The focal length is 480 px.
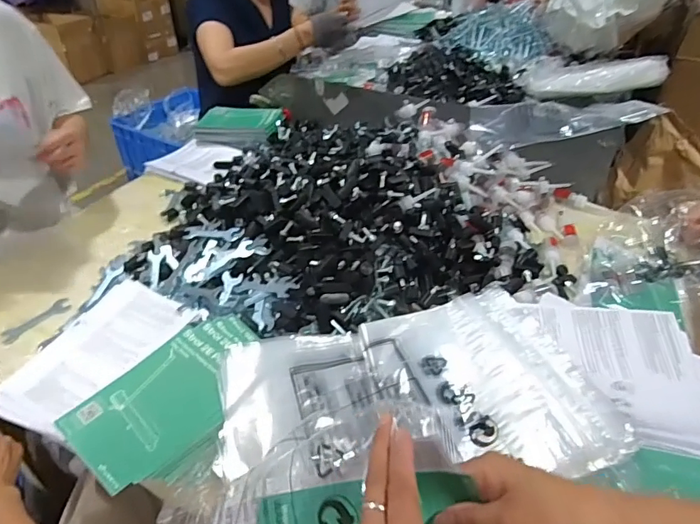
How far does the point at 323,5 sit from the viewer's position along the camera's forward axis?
6.186 ft

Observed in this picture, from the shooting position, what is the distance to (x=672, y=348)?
596 mm

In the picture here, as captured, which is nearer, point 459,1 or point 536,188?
point 536,188

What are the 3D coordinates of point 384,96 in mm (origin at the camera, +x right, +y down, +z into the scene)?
(74, -355, 1036)

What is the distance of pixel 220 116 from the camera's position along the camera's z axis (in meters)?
1.13

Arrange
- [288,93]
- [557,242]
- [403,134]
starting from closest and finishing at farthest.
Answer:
1. [557,242]
2. [403,134]
3. [288,93]

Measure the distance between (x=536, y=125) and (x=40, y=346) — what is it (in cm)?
87.7

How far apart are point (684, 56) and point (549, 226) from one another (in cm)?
94.5

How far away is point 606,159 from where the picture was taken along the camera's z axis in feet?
2.93

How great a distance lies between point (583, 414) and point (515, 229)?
41.4 centimetres

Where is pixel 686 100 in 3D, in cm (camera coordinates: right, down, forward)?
(97.9, -47.0, 140.8)

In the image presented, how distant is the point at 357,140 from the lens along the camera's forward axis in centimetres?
91.3

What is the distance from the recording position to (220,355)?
0.58 metres

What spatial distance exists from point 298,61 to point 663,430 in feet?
4.17

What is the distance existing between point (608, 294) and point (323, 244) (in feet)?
1.41

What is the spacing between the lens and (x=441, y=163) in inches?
33.96

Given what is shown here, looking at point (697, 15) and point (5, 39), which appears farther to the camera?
point (697, 15)

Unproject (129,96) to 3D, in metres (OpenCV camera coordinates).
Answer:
(-0.986, -0.739, 2.166)

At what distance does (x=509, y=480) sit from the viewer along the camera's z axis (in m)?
0.32

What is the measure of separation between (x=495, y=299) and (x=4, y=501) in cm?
59.3

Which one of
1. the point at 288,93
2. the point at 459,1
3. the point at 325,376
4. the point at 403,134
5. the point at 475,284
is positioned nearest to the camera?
the point at 325,376

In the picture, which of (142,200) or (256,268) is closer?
(256,268)

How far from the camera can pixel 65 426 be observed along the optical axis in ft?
1.67
